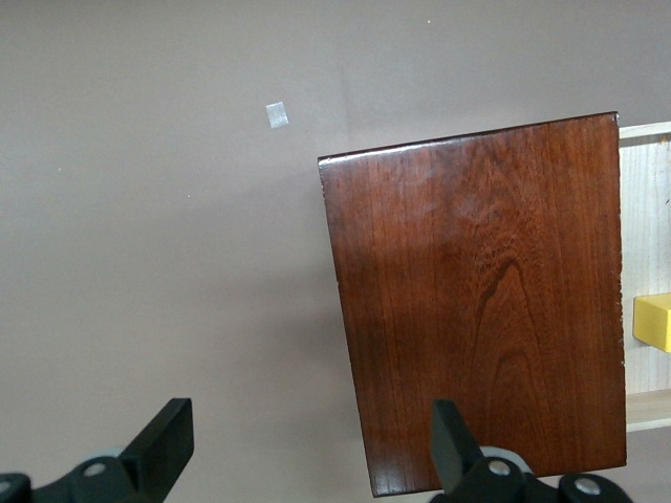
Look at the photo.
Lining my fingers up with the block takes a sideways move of 13.9 inches right.
